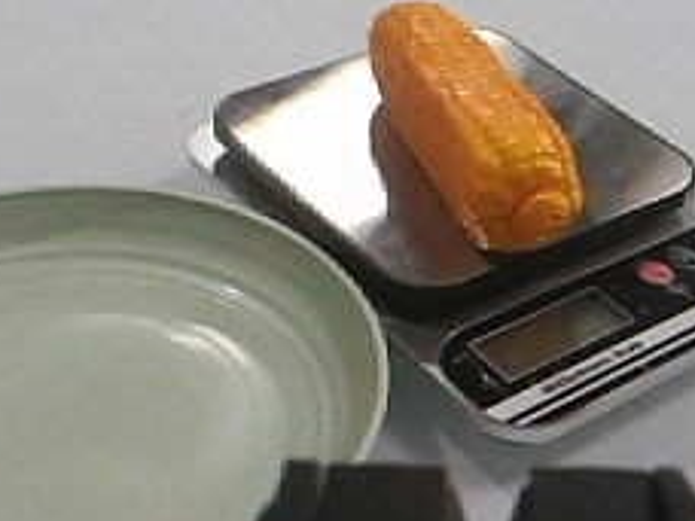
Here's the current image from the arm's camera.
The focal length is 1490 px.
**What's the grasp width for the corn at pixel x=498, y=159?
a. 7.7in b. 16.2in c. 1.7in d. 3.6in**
c

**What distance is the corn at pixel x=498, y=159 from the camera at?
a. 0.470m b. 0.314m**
a

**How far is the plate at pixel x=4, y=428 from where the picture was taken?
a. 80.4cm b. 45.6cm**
b

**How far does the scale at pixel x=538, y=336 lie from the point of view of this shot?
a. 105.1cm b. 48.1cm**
b

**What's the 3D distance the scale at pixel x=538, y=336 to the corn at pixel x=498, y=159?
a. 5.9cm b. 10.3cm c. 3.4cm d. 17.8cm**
a

